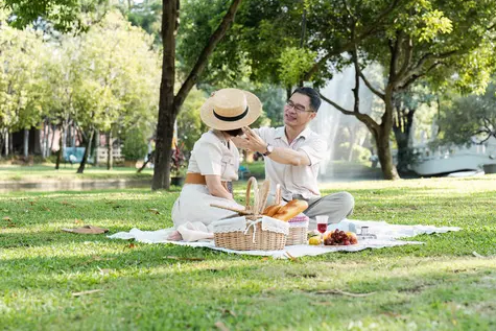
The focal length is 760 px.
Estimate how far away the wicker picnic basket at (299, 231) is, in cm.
648.0
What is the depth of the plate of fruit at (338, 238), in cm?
629.7
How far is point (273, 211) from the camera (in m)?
6.508
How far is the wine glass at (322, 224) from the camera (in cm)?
708.2
